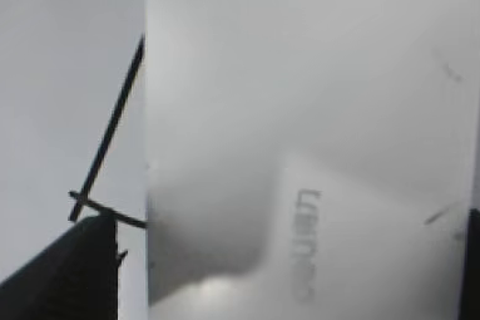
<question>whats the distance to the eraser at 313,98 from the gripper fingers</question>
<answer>3.3 cm.</answer>
